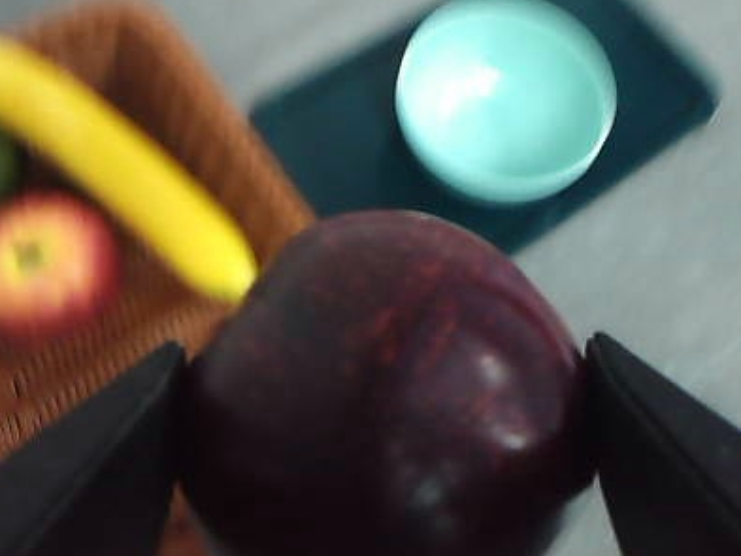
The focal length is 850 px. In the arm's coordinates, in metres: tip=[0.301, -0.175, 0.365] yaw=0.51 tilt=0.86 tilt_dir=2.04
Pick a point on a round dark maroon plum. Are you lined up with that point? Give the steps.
Round dark maroon plum: pixel (389, 447)
Going straight down, the gripper lands at: (396, 363)
Offset right in the image ≈ -0.002 m
Offset up in the image ≈ -0.015 m
Image right, in the arm's axes = (cos(yaw), sin(yaw)) = (cos(0.51), sin(0.51)) = (0.873, 0.488)
Image up, in the arm's axes = (-sin(yaw), cos(yaw)) = (-0.488, 0.873)
Move = offset right × image right + offset up × image up = -0.002 × (0.873, 0.488) + (-0.015) × (-0.488, 0.873) = (0.006, -0.014) m
Target = tip + move = (0.301, -0.175) + (0.006, -0.014) = (0.307, -0.189) m
Length of the move = √(0.006² + (-0.014)²) = 0.015 m
Lined up (within 0.02 m)? 0.015 < 0.02, so yes
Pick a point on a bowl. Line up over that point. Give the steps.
Bowl: pixel (508, 95)
Going straight down, the gripper lands at: (396, 363)
Offset right in the image ≈ 0.086 m
Offset up in the image ≈ 0.253 m
Image right, in the arm's axes = (cos(yaw), sin(yaw)) = (cos(0.51), sin(0.51)) = (0.873, 0.488)
Image up, in the arm's axes = (-sin(yaw), cos(yaw)) = (-0.488, 0.873)
Move = offset right × image right + offset up × image up = 0.086 × (0.873, 0.488) + 0.253 × (-0.488, 0.873) = (-0.048, 0.263) m
Target = tip + move = (0.301, -0.175) + (-0.048, 0.263) = (0.253, 0.088) m
Length of the move = √((-0.048)² + 0.263²) = 0.267 m
Lined up before the move (within 0.02 m)? 0.267 ≥ 0.02, so no
